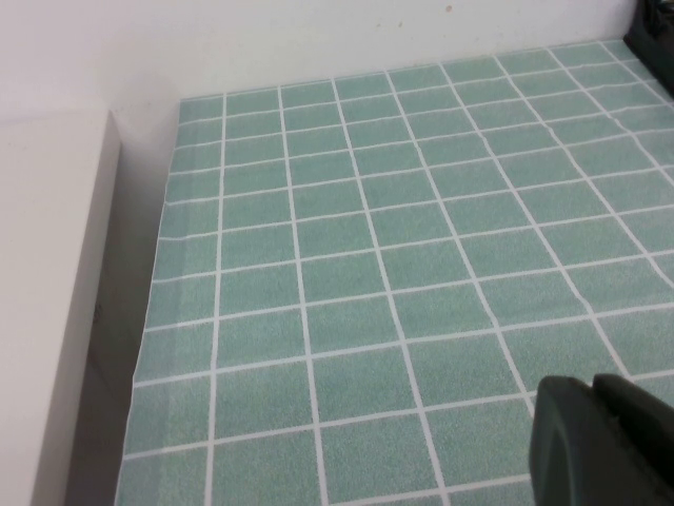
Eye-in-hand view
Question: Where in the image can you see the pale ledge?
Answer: (53, 317)

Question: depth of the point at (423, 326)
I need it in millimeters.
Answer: I'd estimate 344 millimetres.

